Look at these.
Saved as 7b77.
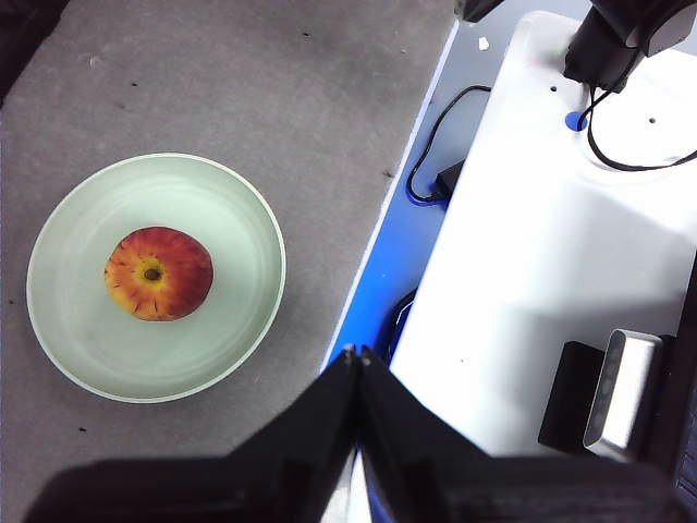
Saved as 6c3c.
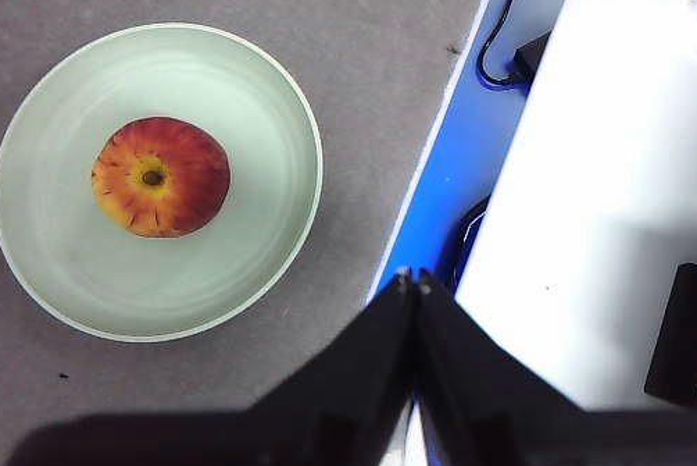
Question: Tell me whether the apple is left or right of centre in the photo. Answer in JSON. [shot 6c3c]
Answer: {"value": "left"}

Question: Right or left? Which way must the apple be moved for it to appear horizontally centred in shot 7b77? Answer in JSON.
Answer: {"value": "right"}

